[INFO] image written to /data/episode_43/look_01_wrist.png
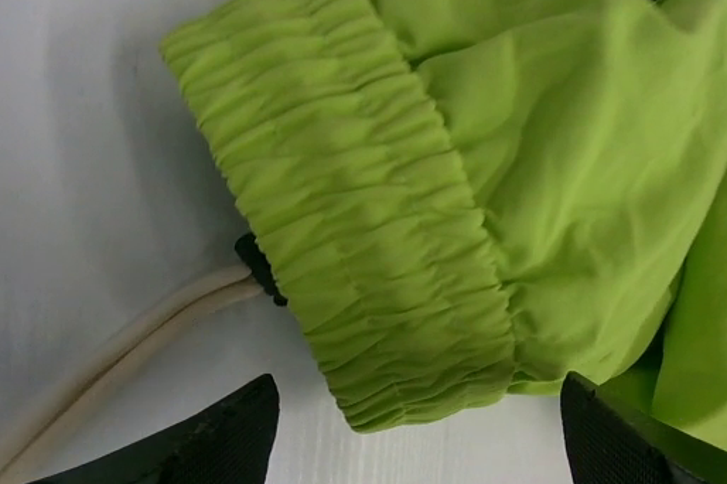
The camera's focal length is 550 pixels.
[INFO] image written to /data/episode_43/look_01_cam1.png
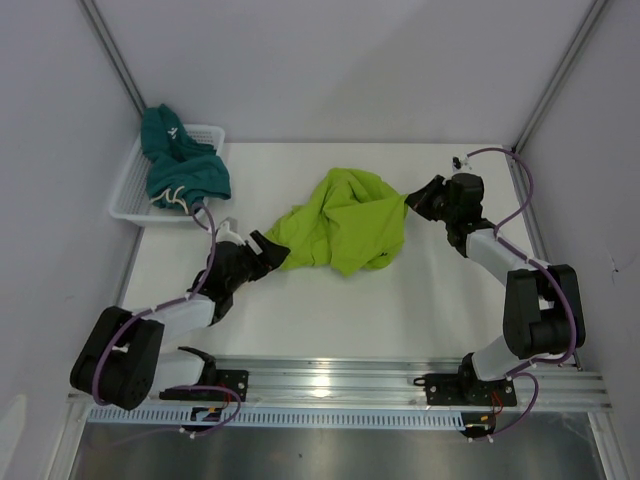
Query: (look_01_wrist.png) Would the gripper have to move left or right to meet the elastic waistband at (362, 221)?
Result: left
